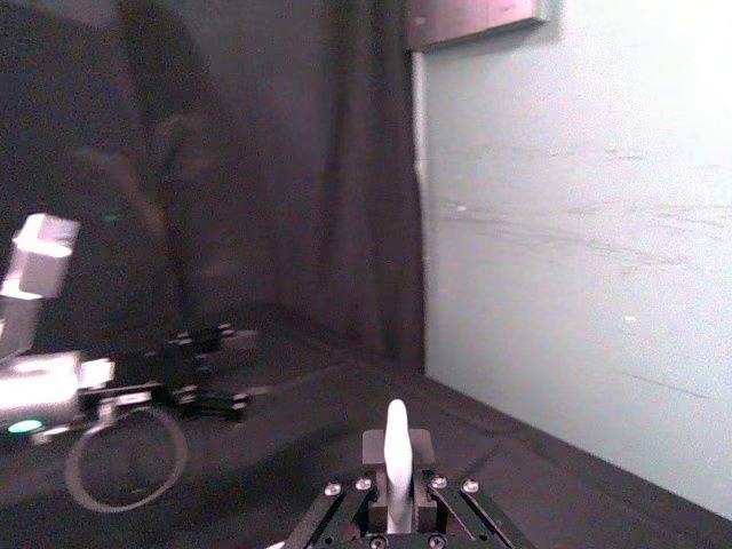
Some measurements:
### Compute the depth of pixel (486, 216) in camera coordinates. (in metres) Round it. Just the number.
0.83

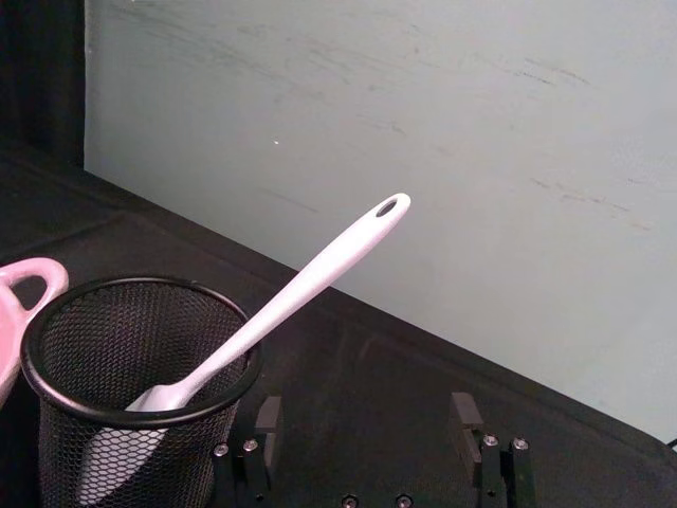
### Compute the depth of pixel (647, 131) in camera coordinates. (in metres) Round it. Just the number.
0.56

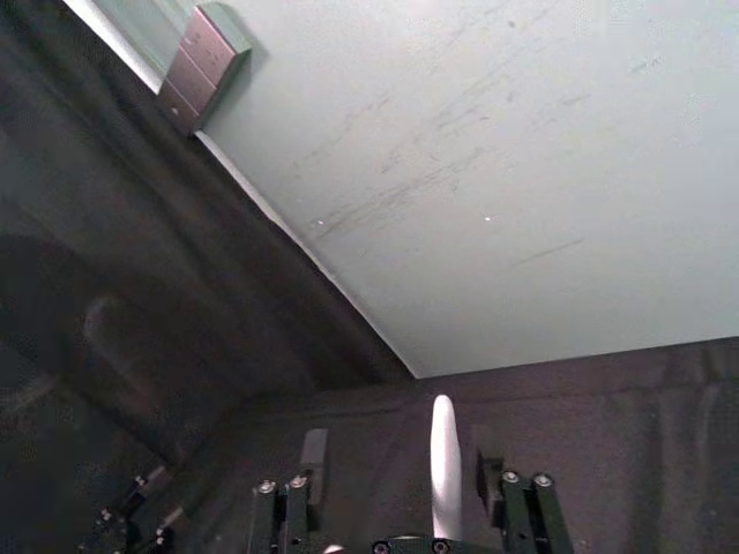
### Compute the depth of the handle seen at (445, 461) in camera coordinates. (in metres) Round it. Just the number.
0.16

